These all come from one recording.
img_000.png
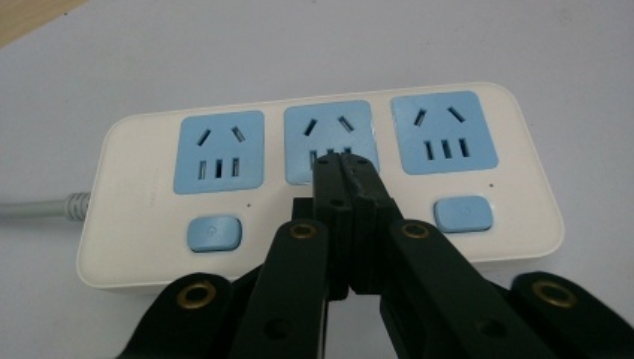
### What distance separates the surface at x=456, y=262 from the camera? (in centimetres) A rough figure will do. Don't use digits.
Six centimetres

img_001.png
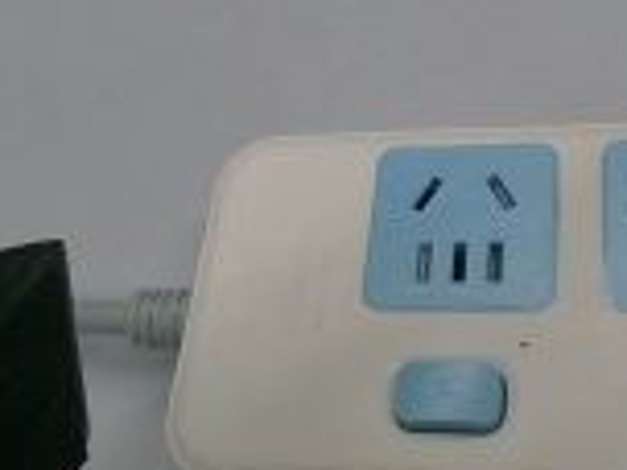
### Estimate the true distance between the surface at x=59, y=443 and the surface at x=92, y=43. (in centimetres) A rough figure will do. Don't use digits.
Eighteen centimetres

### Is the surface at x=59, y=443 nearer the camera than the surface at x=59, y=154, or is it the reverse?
The surface at x=59, y=443

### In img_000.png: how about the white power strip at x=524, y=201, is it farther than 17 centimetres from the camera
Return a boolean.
False

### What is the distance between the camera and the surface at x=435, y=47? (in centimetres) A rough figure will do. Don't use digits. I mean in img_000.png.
Eighteen centimetres

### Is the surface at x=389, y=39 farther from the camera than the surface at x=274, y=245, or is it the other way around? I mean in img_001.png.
The surface at x=389, y=39

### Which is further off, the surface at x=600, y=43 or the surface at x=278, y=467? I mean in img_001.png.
The surface at x=600, y=43

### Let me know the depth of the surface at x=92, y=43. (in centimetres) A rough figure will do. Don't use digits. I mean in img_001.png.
Twenty-five centimetres

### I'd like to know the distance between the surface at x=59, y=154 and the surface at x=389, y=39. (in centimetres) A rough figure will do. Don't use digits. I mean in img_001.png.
Nine centimetres

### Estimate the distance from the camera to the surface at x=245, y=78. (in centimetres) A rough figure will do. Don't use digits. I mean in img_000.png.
Eighteen centimetres

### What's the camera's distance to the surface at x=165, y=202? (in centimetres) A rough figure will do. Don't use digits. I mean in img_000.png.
Twelve centimetres

